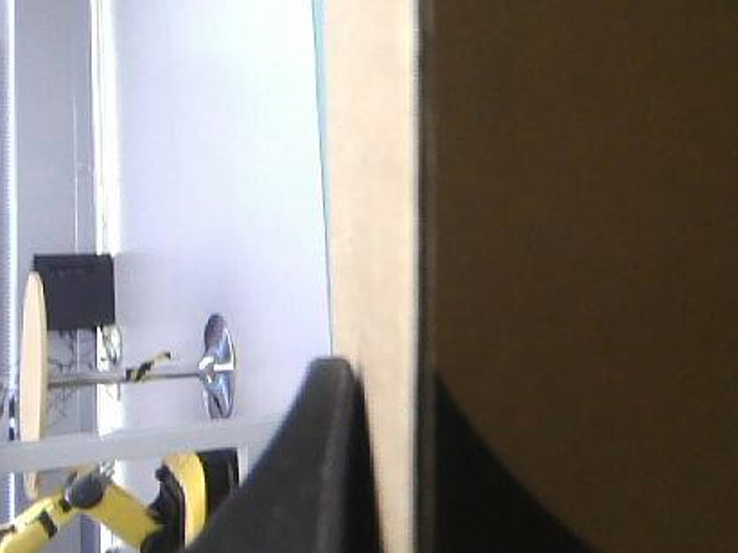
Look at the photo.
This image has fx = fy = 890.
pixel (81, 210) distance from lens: 3.171 m.
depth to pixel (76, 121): 3.204 m.
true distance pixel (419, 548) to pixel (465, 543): 0.004 m.
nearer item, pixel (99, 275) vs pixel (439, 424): Pixel (439, 424).
